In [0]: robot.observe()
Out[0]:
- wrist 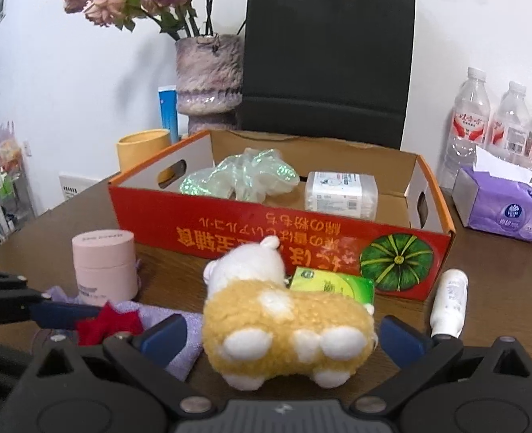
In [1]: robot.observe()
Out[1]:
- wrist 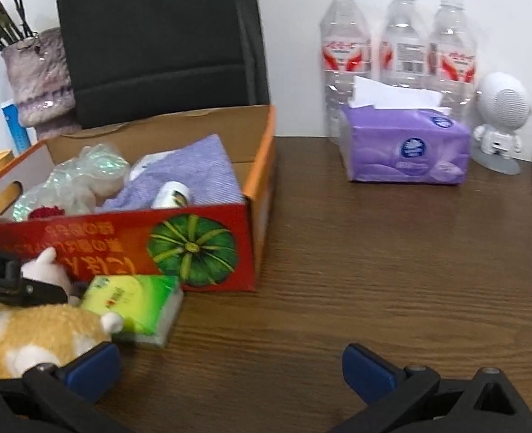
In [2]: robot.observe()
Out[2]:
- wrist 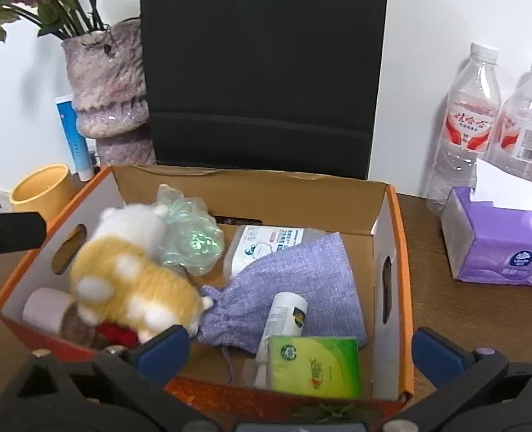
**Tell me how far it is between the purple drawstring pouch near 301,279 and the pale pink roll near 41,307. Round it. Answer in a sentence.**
The distance from the purple drawstring pouch near 301,279 to the pale pink roll near 41,307 is 23 centimetres.

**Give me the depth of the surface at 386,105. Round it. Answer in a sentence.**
From the lens, the surface at 386,105 is about 41 centimetres away.

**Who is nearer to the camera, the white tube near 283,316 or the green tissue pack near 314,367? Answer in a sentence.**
Of the white tube near 283,316 and the green tissue pack near 314,367, the camera is closer to the green tissue pack.

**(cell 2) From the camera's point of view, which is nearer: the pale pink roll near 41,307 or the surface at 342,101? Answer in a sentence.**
Looking at the pale pink roll near 41,307 and the surface at 342,101, the camera sits closer to the pale pink roll near 41,307.

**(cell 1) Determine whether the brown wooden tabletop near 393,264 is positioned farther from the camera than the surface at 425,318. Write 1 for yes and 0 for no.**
1

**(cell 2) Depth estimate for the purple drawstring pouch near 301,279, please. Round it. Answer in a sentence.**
Measured from the camera, the purple drawstring pouch near 301,279 is 28 centimetres away.

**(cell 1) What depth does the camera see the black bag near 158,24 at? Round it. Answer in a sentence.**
Looking through the camera, the black bag near 158,24 is about 35 centimetres away.

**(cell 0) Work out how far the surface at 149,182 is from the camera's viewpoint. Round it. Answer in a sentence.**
From the lens, the surface at 149,182 is about 35 centimetres away.

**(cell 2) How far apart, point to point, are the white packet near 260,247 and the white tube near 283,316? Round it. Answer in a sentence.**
The distance of the white packet near 260,247 from the white tube near 283,316 is about 7 centimetres.

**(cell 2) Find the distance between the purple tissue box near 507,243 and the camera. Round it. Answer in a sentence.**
Looking through the camera, the purple tissue box near 507,243 is about 27 centimetres away.

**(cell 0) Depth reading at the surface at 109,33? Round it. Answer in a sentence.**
The photo places the surface at 109,33 at a depth of 66 centimetres.

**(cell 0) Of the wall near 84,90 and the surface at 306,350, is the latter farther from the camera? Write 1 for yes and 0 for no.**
0

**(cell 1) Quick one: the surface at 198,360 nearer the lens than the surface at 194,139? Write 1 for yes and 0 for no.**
1

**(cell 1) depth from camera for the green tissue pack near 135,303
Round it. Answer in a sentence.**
Along the camera's viewing axis, the green tissue pack near 135,303 is 20 centimetres out.

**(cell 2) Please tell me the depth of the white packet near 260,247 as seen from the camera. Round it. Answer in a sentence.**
The camera is separated from the white packet near 260,247 by 30 centimetres.

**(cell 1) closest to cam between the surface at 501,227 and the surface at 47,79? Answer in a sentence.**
Between the surface at 501,227 and the surface at 47,79, the lens is nearest to the surface at 501,227.

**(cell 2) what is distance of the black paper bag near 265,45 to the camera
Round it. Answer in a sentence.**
The black paper bag near 265,45 appears at a camera distance of 29 centimetres.

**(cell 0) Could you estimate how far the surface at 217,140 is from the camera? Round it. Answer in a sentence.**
The surface at 217,140 lies at roughly 48 centimetres from the camera.

